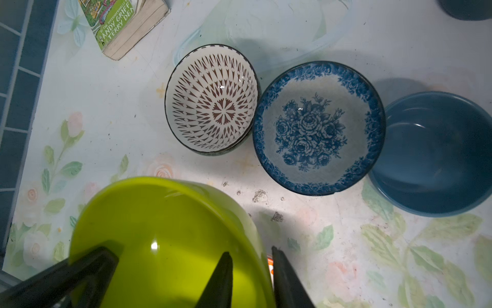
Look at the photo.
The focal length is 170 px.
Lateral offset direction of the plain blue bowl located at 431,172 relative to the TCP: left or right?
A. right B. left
A.
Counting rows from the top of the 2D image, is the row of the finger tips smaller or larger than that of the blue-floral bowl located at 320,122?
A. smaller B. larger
B.
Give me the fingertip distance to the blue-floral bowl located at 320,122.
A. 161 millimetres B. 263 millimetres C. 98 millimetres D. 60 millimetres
A.
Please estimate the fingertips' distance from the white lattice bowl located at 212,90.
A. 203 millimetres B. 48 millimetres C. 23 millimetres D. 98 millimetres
A.
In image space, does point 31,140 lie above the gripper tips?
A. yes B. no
A.
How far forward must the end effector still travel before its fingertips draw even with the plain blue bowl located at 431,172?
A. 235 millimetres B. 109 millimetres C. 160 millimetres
B.
